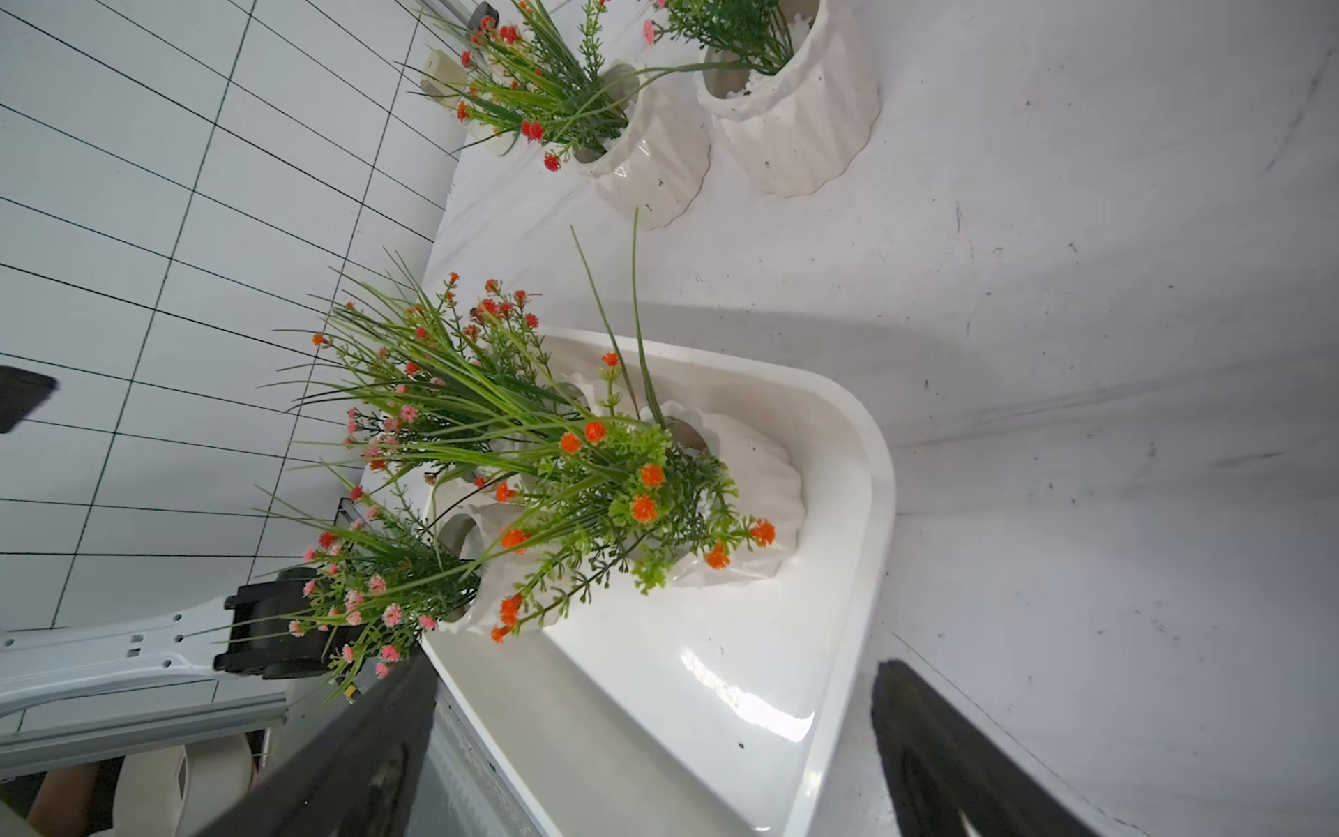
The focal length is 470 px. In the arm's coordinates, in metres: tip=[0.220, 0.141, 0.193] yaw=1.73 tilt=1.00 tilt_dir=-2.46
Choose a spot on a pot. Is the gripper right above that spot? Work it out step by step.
Pot: at (792, 129)
Spot straight below the gripper: (836, 648)
Error right in the picture ≈ 0.007 m (measured in the arm's xy plane; from this camera angle, the point appears left of the landing spot)
Error up in the picture ≈ 0.252 m
Picture right, in the arm's axes = (cos(yaw), sin(yaw)) = (cos(1.73), sin(1.73)) = (-0.159, 0.987)
Picture up, in the arm's axes = (-sin(yaw), cos(yaw)) = (-0.987, -0.159)
Move = error right · picture right + error up · picture up = 0.007 · (-0.159, 0.987) + 0.252 · (-0.987, -0.159) = (-0.250, -0.033) m
Target = tip + move = (0.220, 0.141) + (-0.250, -0.033) = (-0.030, 0.108) m
Length of the move = √((-0.250)² + (-0.033)²) = 0.252 m
Lined up (within 0.02 m)? 0.252 ≥ 0.02, so no
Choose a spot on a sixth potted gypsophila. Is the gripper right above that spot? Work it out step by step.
Sixth potted gypsophila: at (588, 480)
Spot straight below the gripper: (836, 648)
Error right in the picture ≈ -0.052 m
Error up in the picture ≈ 0.052 m
Picture right, in the arm's axes = (cos(yaw), sin(yaw)) = (cos(1.73), sin(1.73)) = (-0.159, 0.987)
Picture up, in the arm's axes = (-sin(yaw), cos(yaw)) = (-0.987, -0.159)
Move = error right · picture right + error up · picture up = -0.052 · (-0.159, 0.987) + 0.052 · (-0.987, -0.159) = (-0.043, -0.060) m
Target = tip + move = (0.220, 0.141) + (-0.043, -0.060) = (0.177, 0.081) m
Length of the move = √((-0.043)² + (-0.060)²) = 0.074 m
Lined up (within 0.02 m)? 0.074 ≥ 0.02, so no
